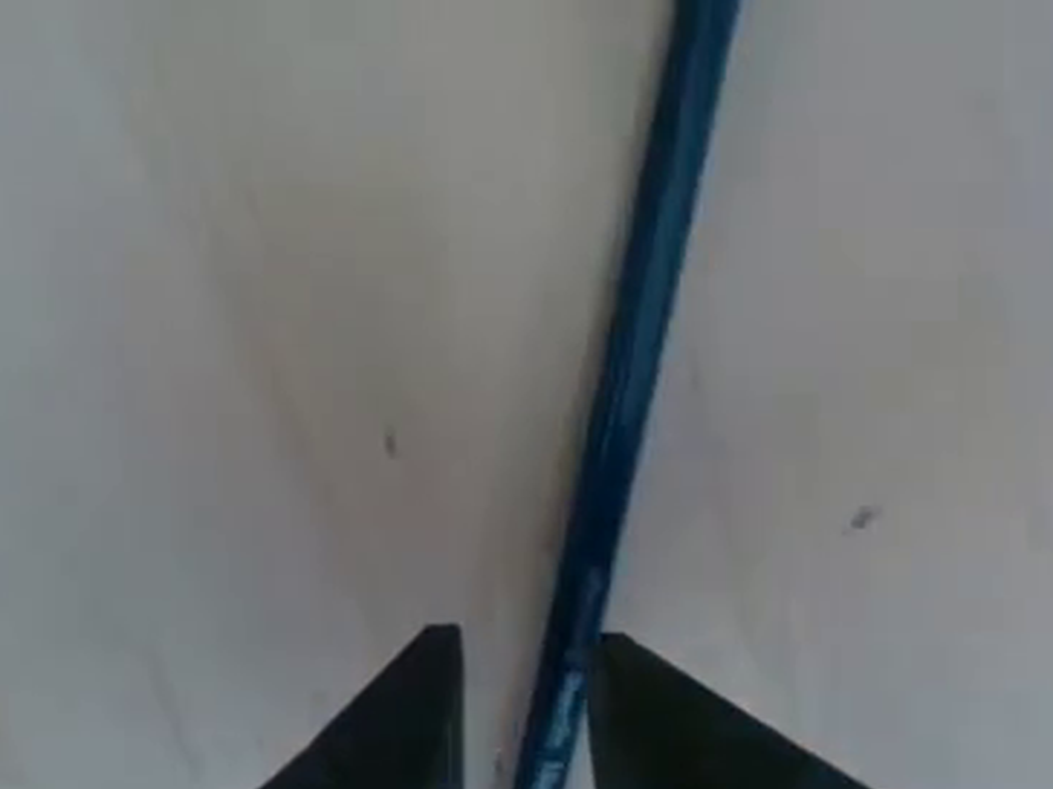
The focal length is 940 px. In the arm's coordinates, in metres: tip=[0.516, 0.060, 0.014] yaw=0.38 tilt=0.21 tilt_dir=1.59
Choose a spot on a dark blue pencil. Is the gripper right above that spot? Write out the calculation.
Dark blue pencil: pixel (608, 458)
Where the gripper would land: (517, 644)
Offset right in the picture ~ 0.011 m
Offset up in the picture ~ 0.024 m
Picture right, in the arm's axes = (cos(yaw), sin(yaw)) = (cos(0.38), sin(0.38)) = (0.929, 0.371)
Picture up, in the arm's axes = (-sin(yaw), cos(yaw)) = (-0.371, 0.929)
Move = offset right * picture right + offset up * picture up = 0.011 * (0.929, 0.371) + 0.024 * (-0.371, 0.929) = (0.001, 0.026) m
Goal = tip + move = (0.516, 0.060) + (0.001, 0.026) = (0.517, 0.086) m
Distance to move = sqrt(0.001**2 + 0.026**2) = 0.026 m
Lined up (within 0.02 m)? 0.026 >= 0.02, so no
